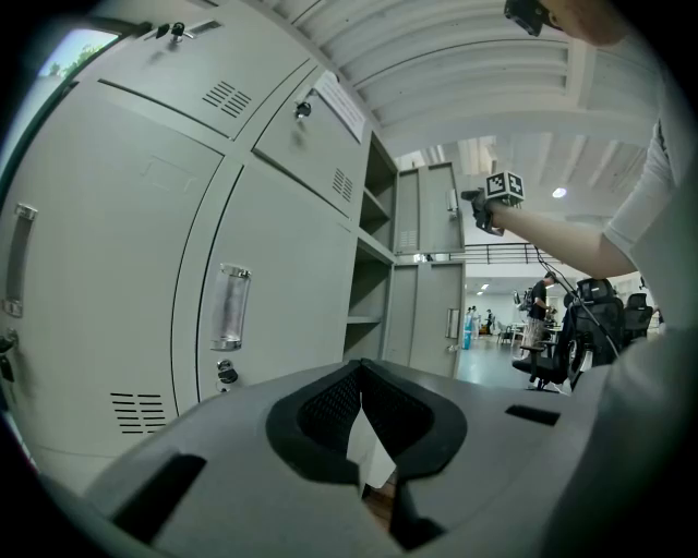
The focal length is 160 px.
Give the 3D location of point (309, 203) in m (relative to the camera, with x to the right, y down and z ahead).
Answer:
(-0.082, -0.141, 0.284)

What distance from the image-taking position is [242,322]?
193 millimetres

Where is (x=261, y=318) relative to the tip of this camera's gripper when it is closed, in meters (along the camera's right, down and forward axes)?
(-0.140, 0.003, 0.105)

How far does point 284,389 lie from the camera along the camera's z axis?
0.07m

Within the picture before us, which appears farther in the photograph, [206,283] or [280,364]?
[280,364]

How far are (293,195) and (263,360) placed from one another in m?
0.27

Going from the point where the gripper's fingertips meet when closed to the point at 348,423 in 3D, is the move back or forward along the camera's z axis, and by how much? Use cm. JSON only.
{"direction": "back", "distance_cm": 2.8}

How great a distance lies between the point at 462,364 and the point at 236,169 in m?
3.44

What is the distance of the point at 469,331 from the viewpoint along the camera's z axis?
3.50 metres

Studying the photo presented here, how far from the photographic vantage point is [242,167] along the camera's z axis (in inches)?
7.19

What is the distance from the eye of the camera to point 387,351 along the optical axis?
21.96 inches

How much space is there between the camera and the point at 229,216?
0.582ft

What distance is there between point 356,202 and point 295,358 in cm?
38.2

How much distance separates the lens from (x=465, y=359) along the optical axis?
8.669 feet

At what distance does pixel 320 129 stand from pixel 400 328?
0.61 meters

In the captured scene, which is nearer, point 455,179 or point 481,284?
point 455,179

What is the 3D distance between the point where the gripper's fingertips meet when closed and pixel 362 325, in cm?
58.1

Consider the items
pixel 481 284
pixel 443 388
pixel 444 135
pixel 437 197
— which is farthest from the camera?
pixel 481 284

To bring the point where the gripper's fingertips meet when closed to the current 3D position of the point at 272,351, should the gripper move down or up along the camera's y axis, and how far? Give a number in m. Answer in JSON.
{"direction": "down", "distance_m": 0.058}

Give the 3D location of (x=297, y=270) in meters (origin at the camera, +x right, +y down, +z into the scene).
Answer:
(-0.095, -0.014, 0.268)

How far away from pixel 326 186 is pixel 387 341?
1.705 feet

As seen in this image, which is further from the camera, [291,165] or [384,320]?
[384,320]

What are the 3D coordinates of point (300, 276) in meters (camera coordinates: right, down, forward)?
(-0.091, -0.005, 0.274)

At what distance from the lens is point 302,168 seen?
26.2 cm

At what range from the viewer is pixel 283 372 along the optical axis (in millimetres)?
240

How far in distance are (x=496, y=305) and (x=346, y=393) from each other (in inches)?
247.81

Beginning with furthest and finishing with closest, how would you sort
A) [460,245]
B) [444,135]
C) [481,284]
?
[481,284] > [444,135] > [460,245]
